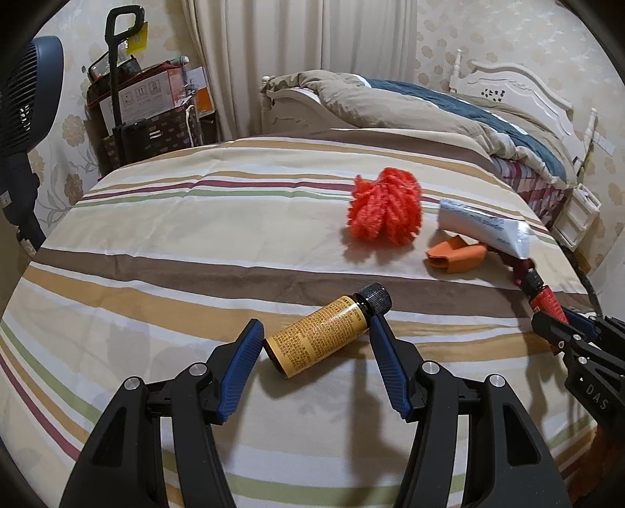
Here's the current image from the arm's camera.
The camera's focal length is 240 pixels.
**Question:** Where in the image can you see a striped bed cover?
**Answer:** (164,242)

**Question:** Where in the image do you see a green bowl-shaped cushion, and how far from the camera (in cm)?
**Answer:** Green bowl-shaped cushion not found

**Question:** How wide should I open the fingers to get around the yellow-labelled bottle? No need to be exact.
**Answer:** 2 cm

